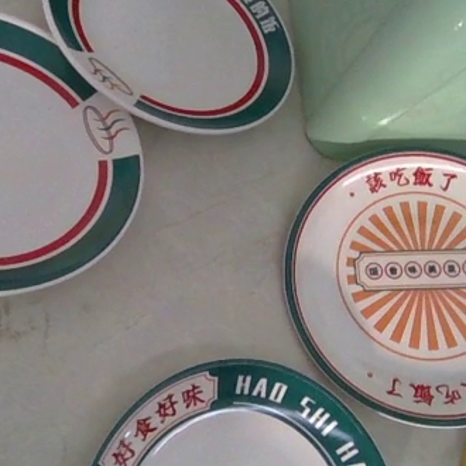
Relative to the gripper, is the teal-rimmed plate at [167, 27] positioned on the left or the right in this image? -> left
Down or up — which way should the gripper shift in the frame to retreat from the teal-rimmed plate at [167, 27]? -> down
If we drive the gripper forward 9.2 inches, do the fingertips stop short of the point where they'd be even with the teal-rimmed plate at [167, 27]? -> yes
